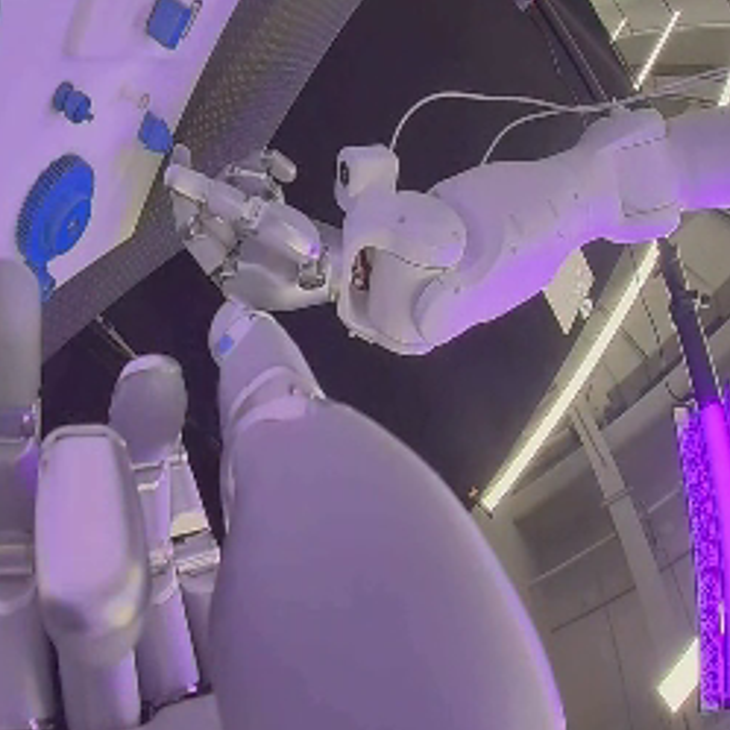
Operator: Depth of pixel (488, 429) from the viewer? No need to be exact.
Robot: Approx. 4 feet
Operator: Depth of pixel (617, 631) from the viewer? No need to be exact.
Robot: Approx. 8 feet
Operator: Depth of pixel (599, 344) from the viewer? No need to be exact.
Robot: Approx. 8 feet
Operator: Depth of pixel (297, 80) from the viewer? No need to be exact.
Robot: Approx. 2 feet
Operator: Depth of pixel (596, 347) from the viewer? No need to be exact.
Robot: Approx. 8 feet
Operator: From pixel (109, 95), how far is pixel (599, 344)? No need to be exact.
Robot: Approx. 9 feet
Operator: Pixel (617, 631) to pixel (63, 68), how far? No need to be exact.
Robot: Approx. 11 feet
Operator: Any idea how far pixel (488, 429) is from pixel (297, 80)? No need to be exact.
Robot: Approx. 3 feet
